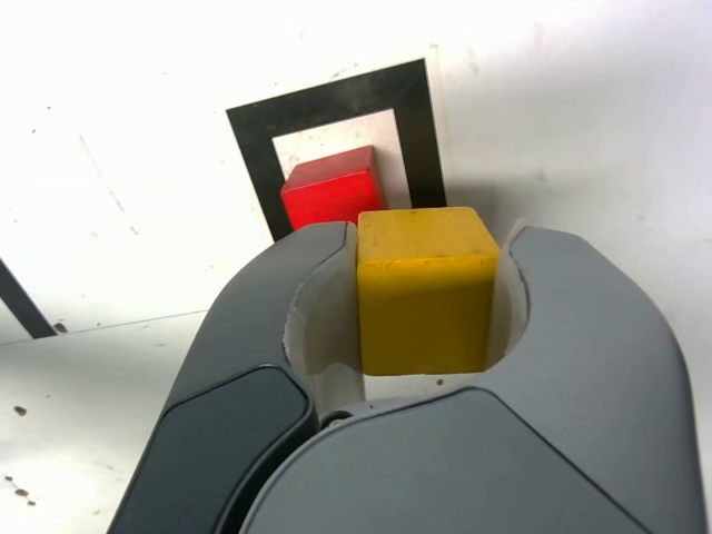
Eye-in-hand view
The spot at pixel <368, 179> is 40 millimeters above the table.
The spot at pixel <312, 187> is 40 millimeters above the table.
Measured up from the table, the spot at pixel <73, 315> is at 0 millimeters.
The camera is 217 millimeters above the table.
